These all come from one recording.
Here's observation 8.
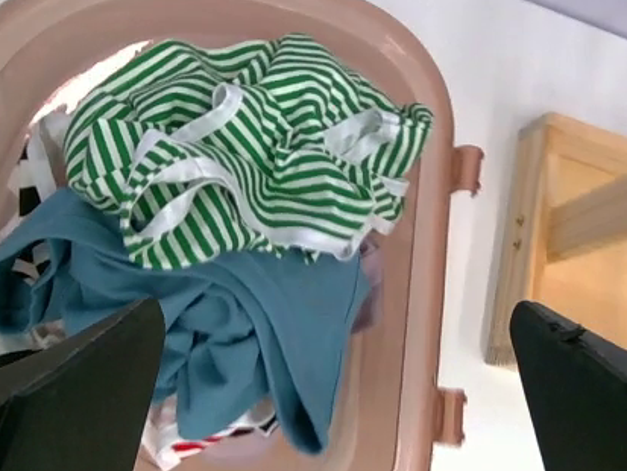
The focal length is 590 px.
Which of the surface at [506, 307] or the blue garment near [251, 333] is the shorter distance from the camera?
blue garment near [251, 333]

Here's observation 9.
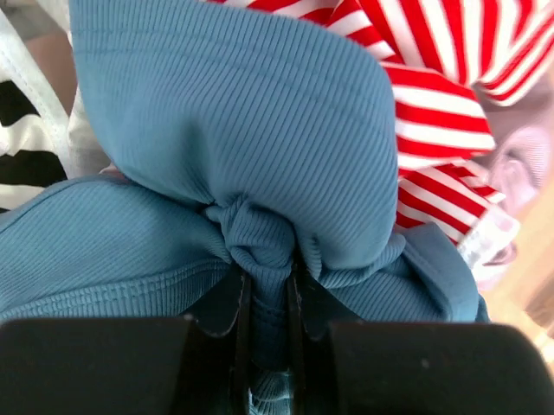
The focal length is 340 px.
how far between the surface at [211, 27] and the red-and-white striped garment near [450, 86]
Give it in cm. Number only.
8.2

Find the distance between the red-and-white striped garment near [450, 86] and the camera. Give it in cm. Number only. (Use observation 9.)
11.4

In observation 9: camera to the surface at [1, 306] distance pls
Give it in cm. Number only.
10.0

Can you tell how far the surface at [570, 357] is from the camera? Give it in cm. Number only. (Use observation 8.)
10.8

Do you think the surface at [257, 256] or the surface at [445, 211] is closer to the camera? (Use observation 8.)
surface at [257, 256]

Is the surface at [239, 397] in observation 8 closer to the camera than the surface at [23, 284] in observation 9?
no

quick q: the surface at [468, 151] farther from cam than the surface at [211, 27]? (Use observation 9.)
yes

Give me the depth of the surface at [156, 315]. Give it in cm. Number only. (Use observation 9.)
10.3

